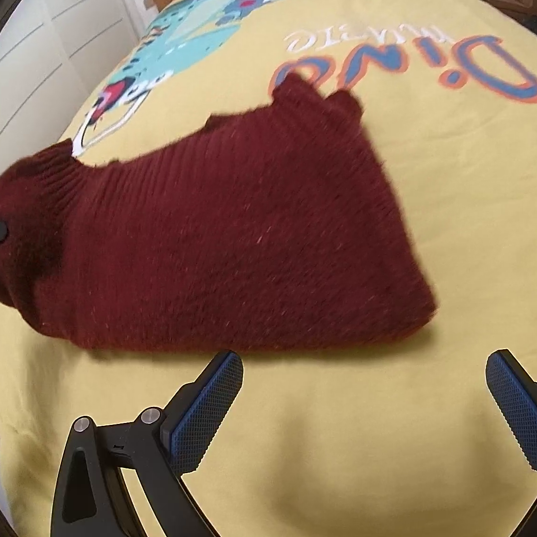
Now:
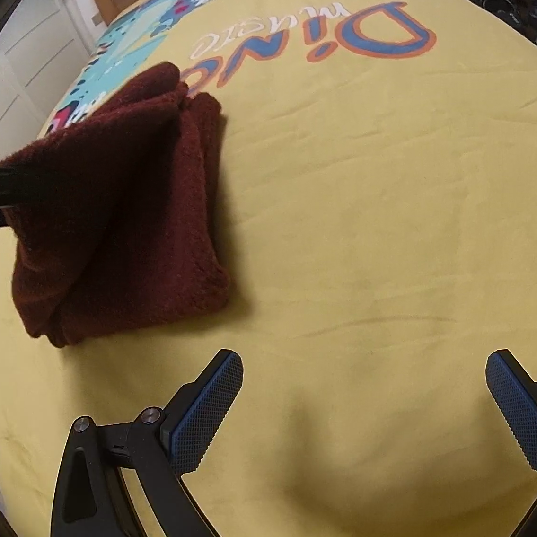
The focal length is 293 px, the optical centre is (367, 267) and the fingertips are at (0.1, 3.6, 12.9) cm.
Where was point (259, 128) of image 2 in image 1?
[417, 146]
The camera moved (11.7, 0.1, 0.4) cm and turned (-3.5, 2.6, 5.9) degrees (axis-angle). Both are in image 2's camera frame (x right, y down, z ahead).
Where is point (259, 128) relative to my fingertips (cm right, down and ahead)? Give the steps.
Match in image 1: (417, 146)
Lens distortion: too large to triangulate
Depth by eye ≈ 22.7 cm
Right of the camera ≈ -9.6 cm
Down from the camera ≈ -12.3 cm
Offset = (right, down, depth) − fingertips = (-9.6, -12.3, 22.7) − (0.1, 3.6, 12.9) = (-9.7, -15.9, 9.8) cm
Between the fingers? no
